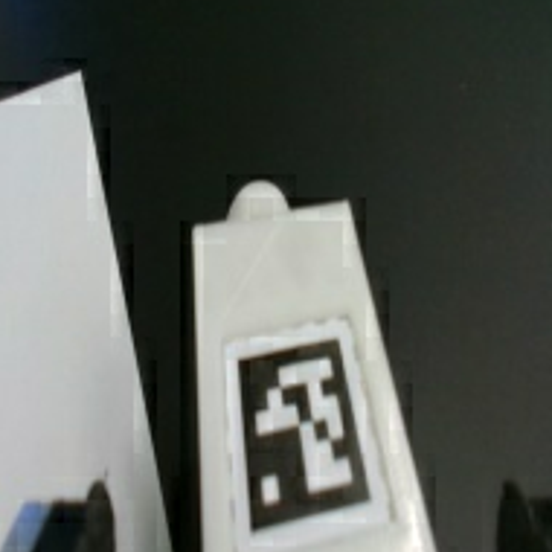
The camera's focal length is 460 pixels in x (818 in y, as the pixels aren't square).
1. Compute the depth of the marker board located at (36, 315) in camera coordinates. Roughly is fine.
approximately 133 millimetres
2. Compute the depth of the white stool leg located at (297, 387) in camera coordinates. Roughly is fine.
approximately 83 millimetres
3. Compute the depth of pixel (245, 161) in camera coordinates. Roughly is fine.
approximately 165 millimetres
4. Compute the depth of pixel (4, 251) in camera coordinates. Roughly is fine.
approximately 143 millimetres
